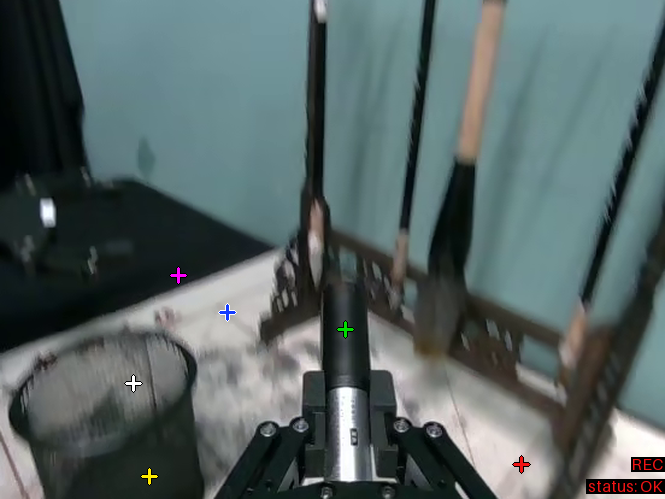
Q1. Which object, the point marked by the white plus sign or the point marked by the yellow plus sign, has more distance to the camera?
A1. The point marked by the white plus sign

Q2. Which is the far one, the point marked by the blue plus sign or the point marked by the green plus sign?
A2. The point marked by the blue plus sign

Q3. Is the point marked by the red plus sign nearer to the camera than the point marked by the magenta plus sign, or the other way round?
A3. The point marked by the red plus sign

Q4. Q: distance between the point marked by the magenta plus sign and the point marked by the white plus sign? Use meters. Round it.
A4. 0.24m

